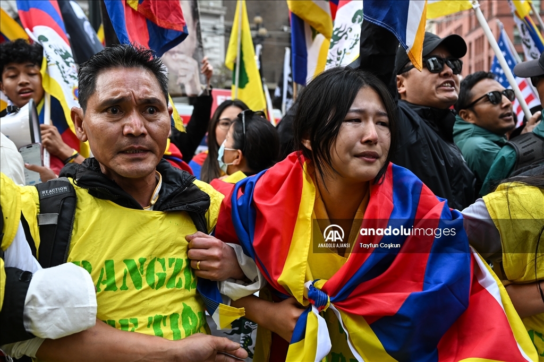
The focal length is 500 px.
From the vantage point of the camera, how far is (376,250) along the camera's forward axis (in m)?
1.86

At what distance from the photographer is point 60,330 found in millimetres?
1548

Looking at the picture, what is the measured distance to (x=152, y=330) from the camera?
1807 millimetres

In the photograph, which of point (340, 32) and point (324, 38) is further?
point (324, 38)

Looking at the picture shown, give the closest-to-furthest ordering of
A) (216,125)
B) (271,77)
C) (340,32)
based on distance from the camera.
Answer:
(340,32), (216,125), (271,77)

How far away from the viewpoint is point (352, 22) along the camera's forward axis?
3.76m

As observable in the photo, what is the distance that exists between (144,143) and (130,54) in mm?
368

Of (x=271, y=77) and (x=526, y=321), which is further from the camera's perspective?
(x=271, y=77)

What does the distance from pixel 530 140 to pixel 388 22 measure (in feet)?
3.97

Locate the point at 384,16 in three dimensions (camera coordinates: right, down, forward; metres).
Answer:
(0.59, -0.87, 2.63)

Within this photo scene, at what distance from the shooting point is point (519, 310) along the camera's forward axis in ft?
6.28

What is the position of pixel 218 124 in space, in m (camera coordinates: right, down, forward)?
(-0.50, -0.53, 4.65)

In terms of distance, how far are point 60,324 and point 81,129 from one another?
83 centimetres

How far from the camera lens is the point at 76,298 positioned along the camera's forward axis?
1.54 m

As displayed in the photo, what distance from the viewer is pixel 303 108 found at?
2146 millimetres

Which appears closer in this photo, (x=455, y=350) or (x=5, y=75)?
(x=455, y=350)

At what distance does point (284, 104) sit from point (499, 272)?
6.02m

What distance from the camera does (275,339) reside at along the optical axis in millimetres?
2146

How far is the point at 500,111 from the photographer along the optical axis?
422cm

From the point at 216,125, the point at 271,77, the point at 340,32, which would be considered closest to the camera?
the point at 340,32

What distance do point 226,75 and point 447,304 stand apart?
2259 centimetres

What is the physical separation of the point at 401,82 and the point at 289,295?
201cm

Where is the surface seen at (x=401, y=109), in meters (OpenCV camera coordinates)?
(0.76, -0.42, 2.94)
